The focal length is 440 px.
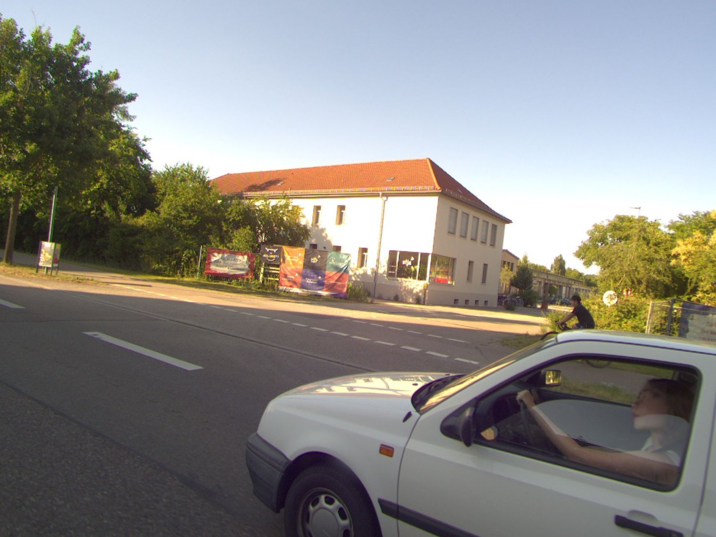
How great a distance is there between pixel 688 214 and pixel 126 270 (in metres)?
32.5

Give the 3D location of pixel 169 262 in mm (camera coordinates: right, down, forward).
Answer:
(-10737, -316, 26062)

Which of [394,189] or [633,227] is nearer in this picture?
[633,227]

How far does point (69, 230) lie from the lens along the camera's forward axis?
3188 centimetres

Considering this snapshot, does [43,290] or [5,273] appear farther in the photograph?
[5,273]

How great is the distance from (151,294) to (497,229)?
110 ft

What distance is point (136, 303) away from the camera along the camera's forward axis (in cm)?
1318

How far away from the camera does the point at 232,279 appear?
25573mm

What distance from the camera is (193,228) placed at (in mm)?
28364

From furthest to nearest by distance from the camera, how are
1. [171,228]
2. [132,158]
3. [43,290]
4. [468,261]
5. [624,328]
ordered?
[468,261]
[132,158]
[171,228]
[624,328]
[43,290]

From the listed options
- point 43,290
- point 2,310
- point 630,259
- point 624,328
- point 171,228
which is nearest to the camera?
point 2,310

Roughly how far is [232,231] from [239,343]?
68.3ft

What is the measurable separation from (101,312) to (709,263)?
690 inches

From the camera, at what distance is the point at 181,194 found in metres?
29.7

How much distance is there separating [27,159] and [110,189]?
15.9 metres

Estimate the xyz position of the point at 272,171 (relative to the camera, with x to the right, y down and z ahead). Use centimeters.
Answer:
(-1060, -1167, 5645)

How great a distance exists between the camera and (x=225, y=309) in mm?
14205

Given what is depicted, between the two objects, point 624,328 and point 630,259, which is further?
point 630,259

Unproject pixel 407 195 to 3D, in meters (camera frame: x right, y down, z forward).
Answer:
(3.90, -5.52, 34.85)

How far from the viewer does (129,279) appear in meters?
21.4

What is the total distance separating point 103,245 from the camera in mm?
30770

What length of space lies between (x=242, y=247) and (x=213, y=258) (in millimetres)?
1695

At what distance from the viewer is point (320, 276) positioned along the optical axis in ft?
84.3
